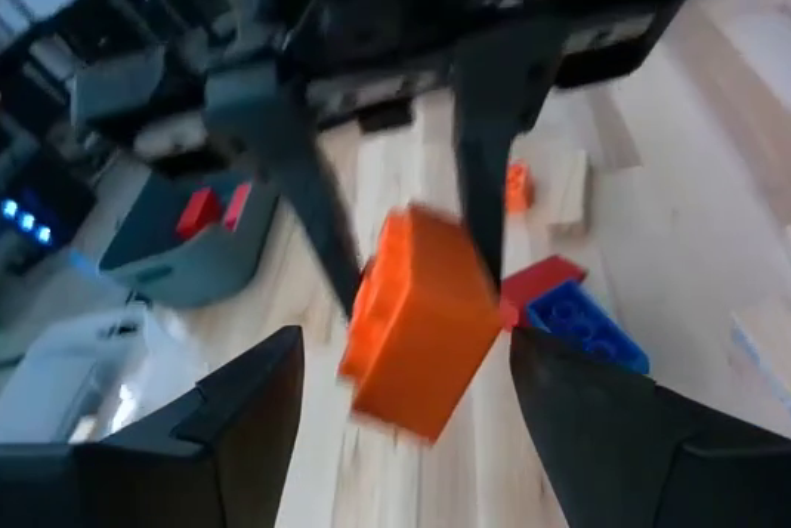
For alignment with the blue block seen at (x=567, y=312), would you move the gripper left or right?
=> Right.
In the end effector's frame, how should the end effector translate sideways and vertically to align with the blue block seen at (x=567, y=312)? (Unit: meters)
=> Right 0.107 m and down 0.064 m.
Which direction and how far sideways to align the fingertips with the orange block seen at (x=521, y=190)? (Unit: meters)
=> Right 0.108 m.
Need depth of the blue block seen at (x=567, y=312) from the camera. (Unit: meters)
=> Roughly 0.275 m.
